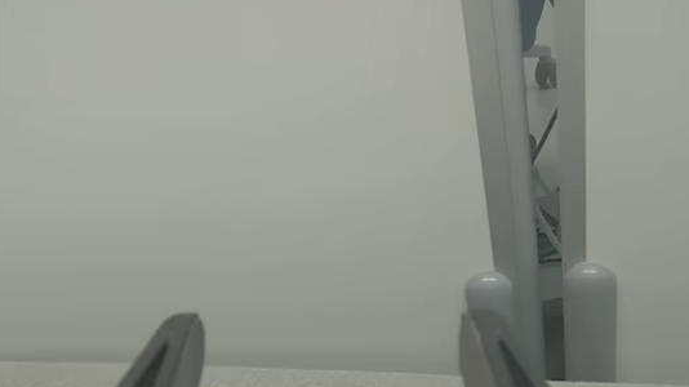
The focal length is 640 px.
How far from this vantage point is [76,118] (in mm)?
547

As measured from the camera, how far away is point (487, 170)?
0.48m

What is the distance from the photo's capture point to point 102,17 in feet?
1.64

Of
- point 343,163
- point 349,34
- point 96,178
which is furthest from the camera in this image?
point 96,178

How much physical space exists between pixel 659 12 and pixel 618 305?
223 millimetres

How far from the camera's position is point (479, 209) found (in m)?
0.49

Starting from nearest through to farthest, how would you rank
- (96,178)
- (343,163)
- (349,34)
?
(349,34), (343,163), (96,178)

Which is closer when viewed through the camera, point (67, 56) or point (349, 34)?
point (349, 34)

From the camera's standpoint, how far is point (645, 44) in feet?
1.37

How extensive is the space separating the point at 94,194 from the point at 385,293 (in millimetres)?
281

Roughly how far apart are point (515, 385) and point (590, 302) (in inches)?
17.70

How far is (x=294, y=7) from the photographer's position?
46.1 cm

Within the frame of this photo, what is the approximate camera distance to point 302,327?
58.9 centimetres

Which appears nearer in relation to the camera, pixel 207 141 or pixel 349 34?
pixel 349 34

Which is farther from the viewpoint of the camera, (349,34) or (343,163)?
(343,163)

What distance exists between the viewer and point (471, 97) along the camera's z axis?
45.9cm

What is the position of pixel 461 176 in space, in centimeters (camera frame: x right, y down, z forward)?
(8.7, -1.2, 48.7)

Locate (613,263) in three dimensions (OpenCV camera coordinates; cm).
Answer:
(20.7, 5.5, 49.1)

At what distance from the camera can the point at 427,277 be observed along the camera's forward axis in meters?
0.53

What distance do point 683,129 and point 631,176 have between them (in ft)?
0.15

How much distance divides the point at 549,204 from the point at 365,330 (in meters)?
0.20

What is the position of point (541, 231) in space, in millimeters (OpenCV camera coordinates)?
(153, 31, 501)

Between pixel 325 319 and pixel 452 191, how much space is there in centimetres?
17.6
